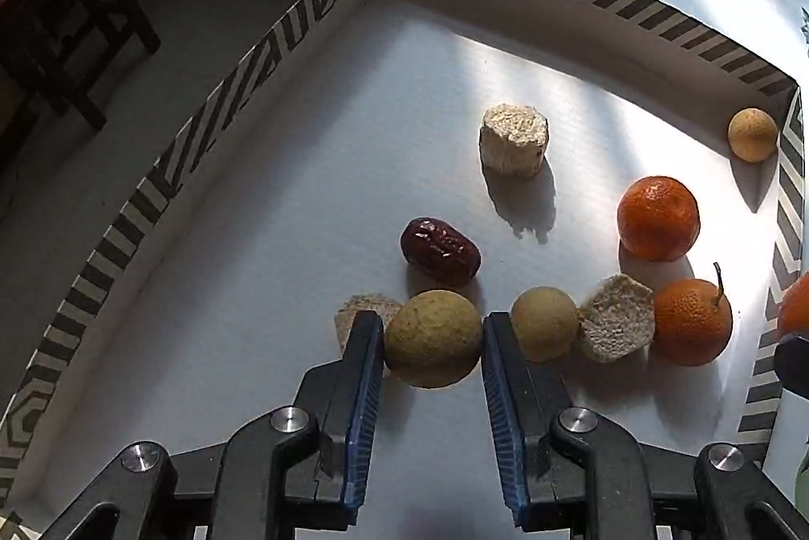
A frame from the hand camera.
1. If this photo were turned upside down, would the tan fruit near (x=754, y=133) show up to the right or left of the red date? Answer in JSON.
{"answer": "left"}
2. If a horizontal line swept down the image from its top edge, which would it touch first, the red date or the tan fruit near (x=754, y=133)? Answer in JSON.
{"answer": "the tan fruit"}
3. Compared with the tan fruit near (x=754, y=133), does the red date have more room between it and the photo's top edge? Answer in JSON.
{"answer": "yes"}
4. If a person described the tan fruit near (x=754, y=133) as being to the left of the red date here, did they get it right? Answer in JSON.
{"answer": "no"}
